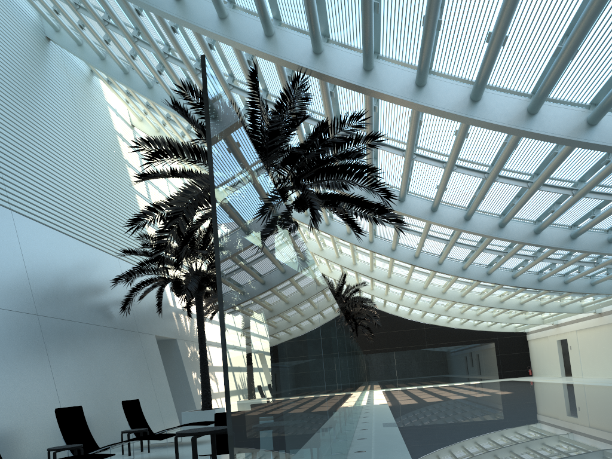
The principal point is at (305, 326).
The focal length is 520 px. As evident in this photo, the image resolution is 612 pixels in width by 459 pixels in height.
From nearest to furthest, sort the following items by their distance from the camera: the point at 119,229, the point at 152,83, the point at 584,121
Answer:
the point at 584,121, the point at 152,83, the point at 119,229

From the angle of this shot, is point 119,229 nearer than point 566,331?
Yes

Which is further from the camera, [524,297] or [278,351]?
[524,297]

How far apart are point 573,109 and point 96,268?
12.5 metres

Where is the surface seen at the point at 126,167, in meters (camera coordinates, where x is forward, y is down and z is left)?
(20.38, -6.21, 7.03)

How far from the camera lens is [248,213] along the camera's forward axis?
8.77 ft

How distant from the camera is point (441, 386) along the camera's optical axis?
3532 centimetres

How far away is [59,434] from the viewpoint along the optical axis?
10926 millimetres

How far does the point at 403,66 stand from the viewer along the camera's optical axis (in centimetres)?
910

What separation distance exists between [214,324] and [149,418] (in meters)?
10.6

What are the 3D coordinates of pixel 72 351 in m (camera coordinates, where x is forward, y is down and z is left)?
(12.41, 0.59, 5.57)

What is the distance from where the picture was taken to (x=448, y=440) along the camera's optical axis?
30.9 feet

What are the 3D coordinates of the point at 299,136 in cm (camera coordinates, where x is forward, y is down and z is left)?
(1334, -486, 18)

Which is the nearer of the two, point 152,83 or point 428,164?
point 428,164

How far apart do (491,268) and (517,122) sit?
1151 centimetres

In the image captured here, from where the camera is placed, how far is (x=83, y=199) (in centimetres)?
1570

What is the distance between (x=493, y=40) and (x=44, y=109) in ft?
42.9

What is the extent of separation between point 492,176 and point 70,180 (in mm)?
11687

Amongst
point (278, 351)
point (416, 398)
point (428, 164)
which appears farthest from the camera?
point (416, 398)

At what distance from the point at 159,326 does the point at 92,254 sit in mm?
4011

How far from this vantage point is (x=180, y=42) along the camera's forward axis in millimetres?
12440

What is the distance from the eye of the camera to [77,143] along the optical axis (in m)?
16.6

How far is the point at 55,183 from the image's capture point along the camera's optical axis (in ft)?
46.9
